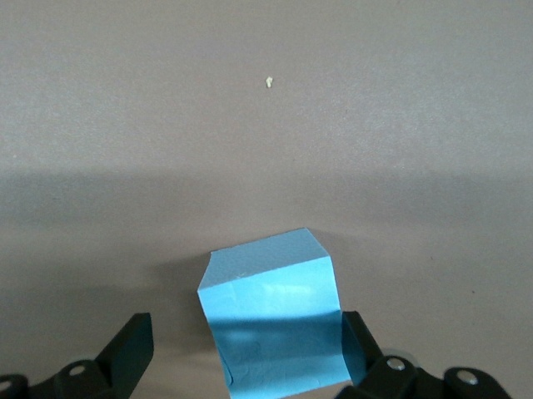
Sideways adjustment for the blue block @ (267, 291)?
Right 1.0 centimeters
